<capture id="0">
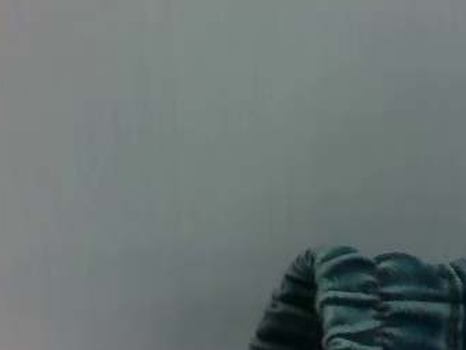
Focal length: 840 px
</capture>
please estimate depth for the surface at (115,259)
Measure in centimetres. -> Roughly 27.6 centimeters.
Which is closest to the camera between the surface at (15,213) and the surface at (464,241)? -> The surface at (15,213).
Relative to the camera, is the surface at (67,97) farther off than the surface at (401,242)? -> No.
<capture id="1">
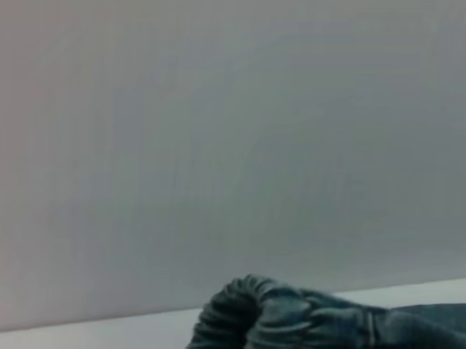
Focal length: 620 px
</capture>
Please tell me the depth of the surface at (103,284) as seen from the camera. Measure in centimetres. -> Roughly 29.1 centimeters.
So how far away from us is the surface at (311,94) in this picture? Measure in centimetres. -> Roughly 26.0 centimeters.
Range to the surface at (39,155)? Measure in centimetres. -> Roughly 23.9 centimeters.
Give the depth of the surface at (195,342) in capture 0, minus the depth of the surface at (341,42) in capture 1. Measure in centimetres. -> 6.2 centimeters.
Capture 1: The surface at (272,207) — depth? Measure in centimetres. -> Roughly 29.3 centimeters.
